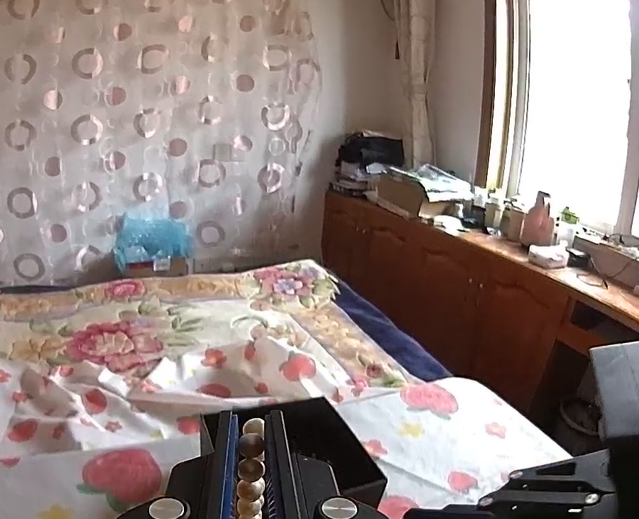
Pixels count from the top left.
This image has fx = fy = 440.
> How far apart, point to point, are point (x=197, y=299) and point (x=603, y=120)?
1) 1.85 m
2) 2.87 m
1
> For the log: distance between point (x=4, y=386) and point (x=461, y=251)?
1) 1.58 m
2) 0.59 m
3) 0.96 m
1
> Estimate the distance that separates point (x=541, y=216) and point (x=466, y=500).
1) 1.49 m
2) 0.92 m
1
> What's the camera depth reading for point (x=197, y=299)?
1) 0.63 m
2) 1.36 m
2
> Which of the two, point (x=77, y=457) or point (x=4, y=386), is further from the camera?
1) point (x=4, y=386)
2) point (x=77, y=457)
1
